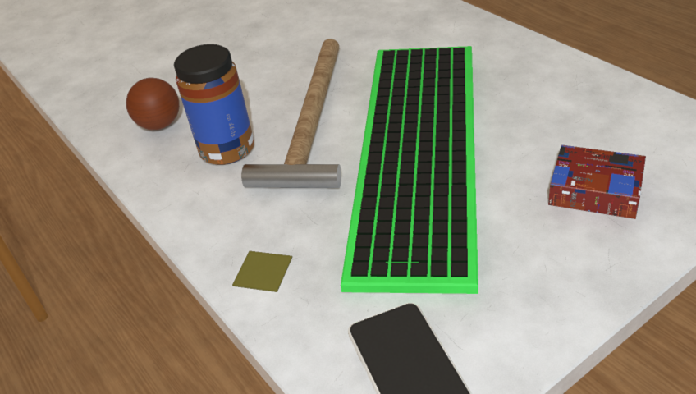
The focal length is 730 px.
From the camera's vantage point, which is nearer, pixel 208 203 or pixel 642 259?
pixel 642 259

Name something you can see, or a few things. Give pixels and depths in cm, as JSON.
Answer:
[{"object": "jar", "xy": [214, 103], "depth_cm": 81.8}, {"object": "tile", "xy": [263, 271], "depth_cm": 73.8}, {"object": "ball", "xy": [153, 103], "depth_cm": 90.8}, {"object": "box", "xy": [597, 181], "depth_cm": 74.1}]

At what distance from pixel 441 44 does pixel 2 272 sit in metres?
1.550

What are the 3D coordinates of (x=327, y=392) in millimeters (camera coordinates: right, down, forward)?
(-17, 167, 625)

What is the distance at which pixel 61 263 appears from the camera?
2042 millimetres

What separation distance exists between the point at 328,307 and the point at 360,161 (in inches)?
8.07

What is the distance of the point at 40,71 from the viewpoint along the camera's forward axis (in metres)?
1.110

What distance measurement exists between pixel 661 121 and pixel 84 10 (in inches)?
37.03

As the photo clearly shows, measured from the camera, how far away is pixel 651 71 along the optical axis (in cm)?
242.0

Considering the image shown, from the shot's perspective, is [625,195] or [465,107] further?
[465,107]

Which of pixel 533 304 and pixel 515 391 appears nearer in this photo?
pixel 515 391

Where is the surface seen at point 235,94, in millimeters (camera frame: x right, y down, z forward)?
(-128, -116, 831)

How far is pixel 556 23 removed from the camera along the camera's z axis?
2.719m

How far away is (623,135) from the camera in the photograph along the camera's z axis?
2.749 feet

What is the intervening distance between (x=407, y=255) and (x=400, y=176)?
12.0 centimetres

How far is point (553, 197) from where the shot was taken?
756mm

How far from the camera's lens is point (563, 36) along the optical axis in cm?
264.4

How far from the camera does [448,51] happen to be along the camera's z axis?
0.987 m
